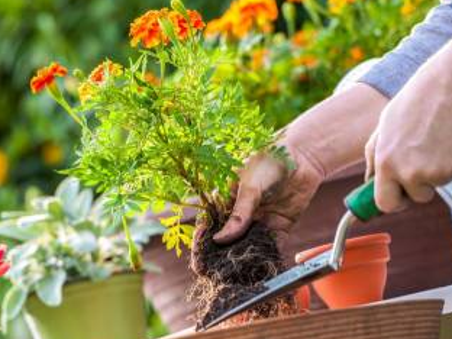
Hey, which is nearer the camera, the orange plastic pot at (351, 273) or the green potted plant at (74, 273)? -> That would be the orange plastic pot.
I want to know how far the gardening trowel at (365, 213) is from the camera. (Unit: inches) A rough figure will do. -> 70 inches from the camera.
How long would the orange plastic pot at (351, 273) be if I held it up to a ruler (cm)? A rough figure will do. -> Roughly 10 centimeters at its longest.
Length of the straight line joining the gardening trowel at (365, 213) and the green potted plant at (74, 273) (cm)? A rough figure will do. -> 88 centimeters
